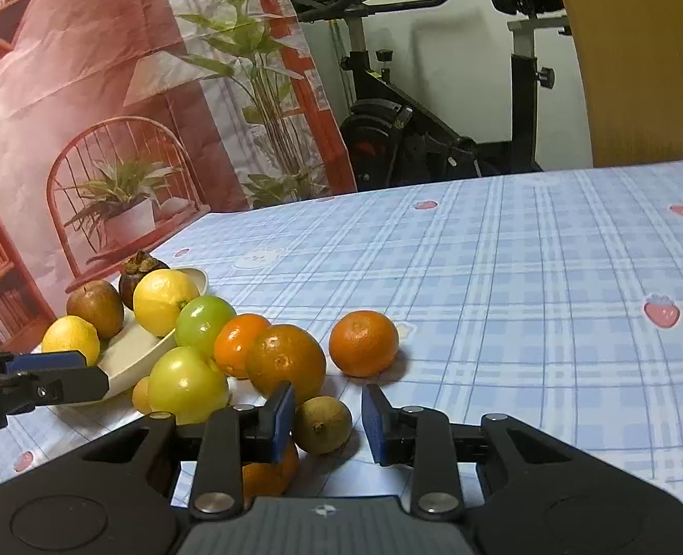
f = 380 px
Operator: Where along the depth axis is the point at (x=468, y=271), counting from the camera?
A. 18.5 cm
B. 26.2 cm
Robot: B
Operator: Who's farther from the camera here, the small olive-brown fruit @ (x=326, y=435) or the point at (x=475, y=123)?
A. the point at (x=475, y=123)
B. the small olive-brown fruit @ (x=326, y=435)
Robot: A
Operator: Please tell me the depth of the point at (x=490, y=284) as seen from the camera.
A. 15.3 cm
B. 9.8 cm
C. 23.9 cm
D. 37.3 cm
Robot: C
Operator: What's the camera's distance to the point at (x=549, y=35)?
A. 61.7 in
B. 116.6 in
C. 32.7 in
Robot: C
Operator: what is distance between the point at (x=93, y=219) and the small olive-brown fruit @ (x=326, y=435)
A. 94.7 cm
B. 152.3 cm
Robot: A
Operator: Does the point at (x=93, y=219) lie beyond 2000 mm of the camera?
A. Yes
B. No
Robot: B
